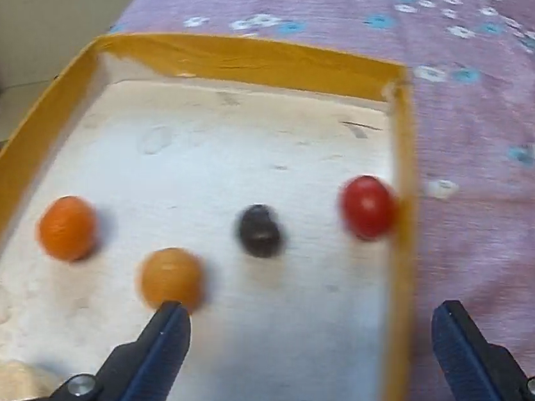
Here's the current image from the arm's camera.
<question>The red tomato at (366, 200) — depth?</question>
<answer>7.7 in</answer>
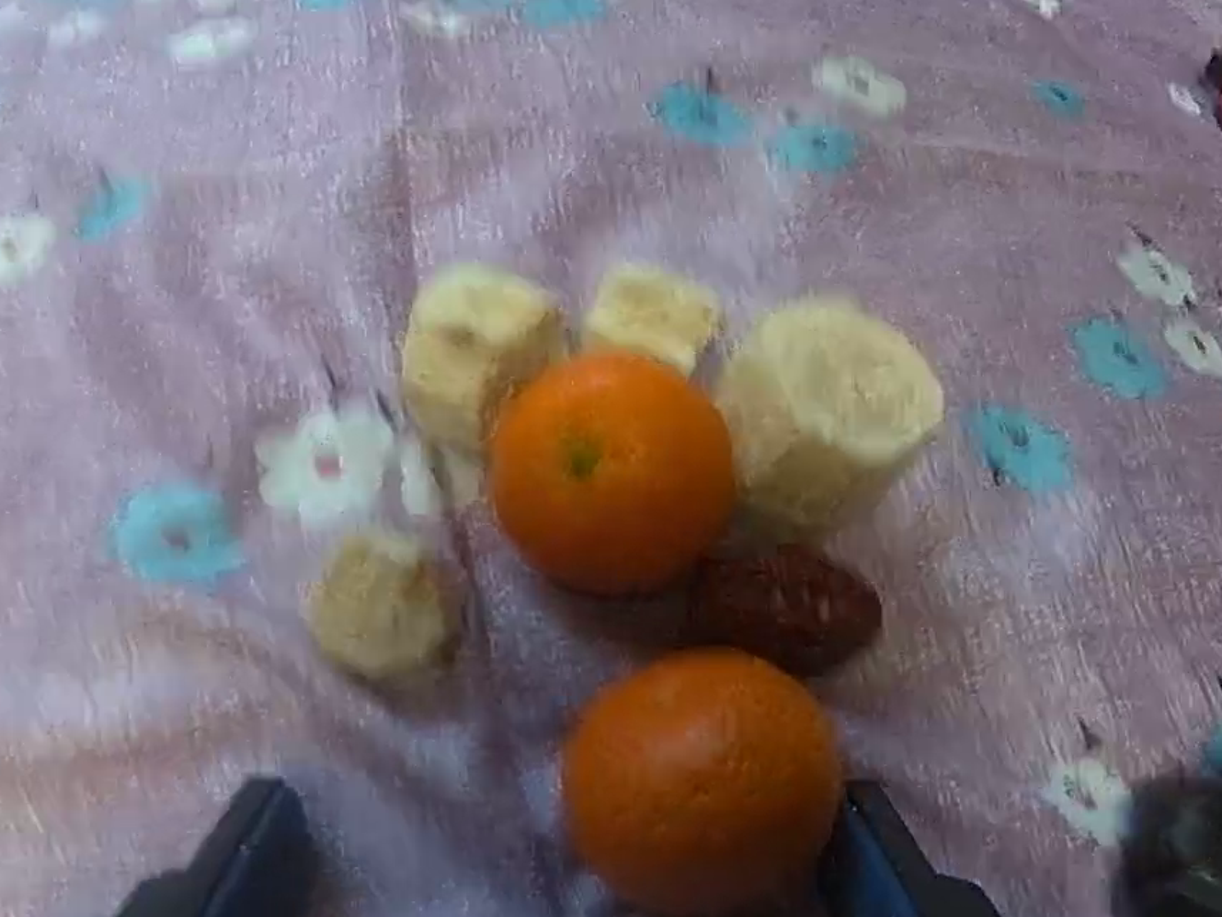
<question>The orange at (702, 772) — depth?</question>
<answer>3.8 in</answer>
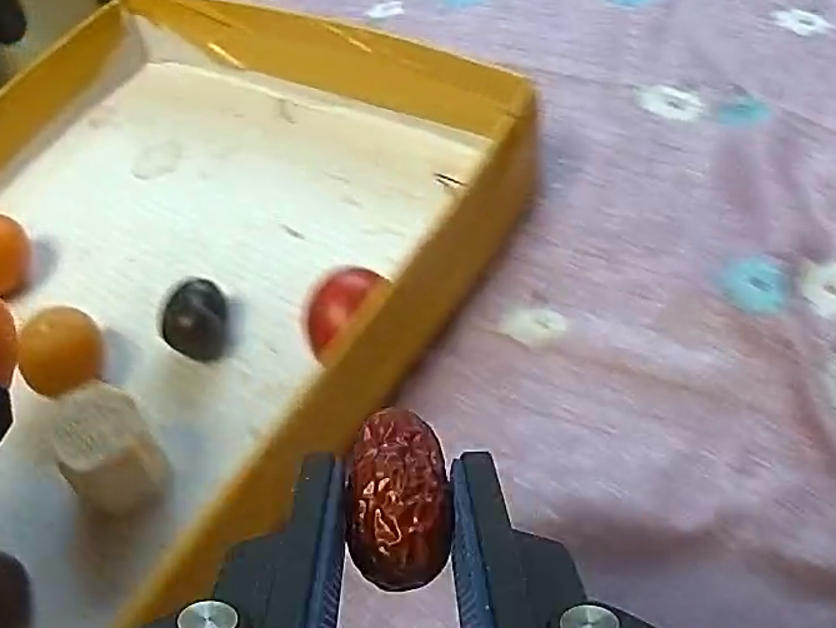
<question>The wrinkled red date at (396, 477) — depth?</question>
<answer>4.5 in</answer>
